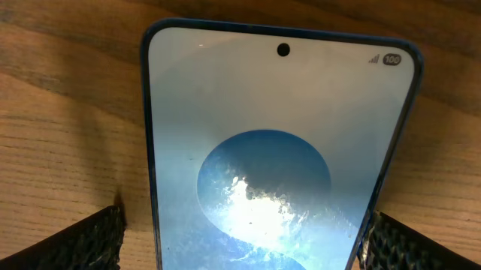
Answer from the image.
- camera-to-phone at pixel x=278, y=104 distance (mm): 75
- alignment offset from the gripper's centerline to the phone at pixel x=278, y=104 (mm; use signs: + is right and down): +12, -48
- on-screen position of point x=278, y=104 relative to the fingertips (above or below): above
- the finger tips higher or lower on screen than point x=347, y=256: higher
